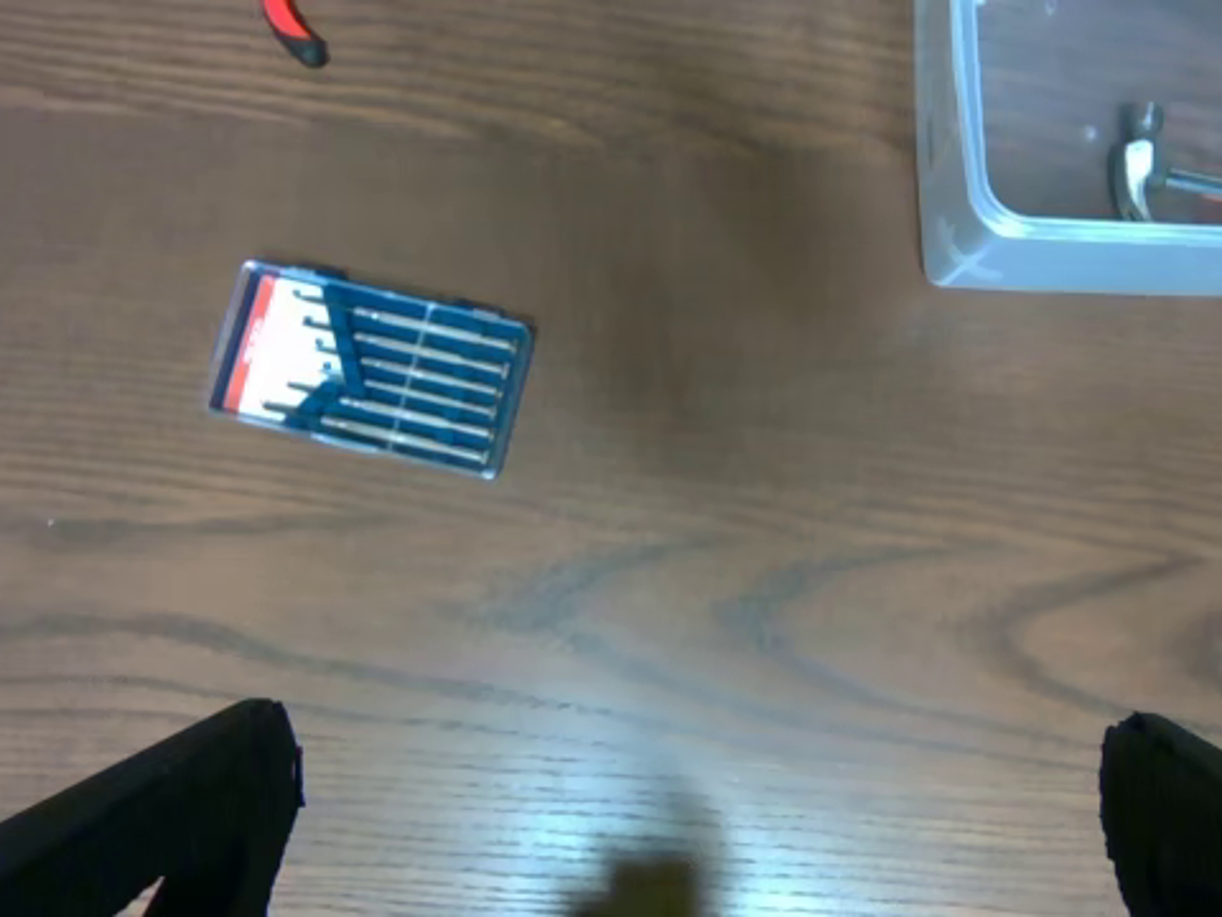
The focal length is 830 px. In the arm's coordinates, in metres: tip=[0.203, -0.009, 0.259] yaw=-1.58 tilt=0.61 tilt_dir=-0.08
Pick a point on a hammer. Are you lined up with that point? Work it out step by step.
Hammer: at (1144, 174)
Where the gripper would land if it went straight down: (669, 628)
Gap right in the picture ≈ 0.221 m
Gap up in the picture ≈ 0.214 m
Picture right, in the arm's axes = (cos(yaw), sin(yaw)) = (cos(-1.58), sin(-1.58)) = (-0.009, -1.000)
Picture up, in the arm's axes = (-sin(yaw), cos(yaw)) = (1.000, -0.009)
Move = gap right × picture right + gap up × picture up = 0.221 × (-0.009, -1.000) + 0.214 × (1.000, -0.009) = (0.212, -0.223) m
Target = tip + move = (0.203, -0.009) + (0.212, -0.223) = (0.415, -0.232) m
Length of the move = √(0.212² + (-0.223)²) = 0.308 m
Lined up (within 0.02 m)? 0.308 ≥ 0.02, so no
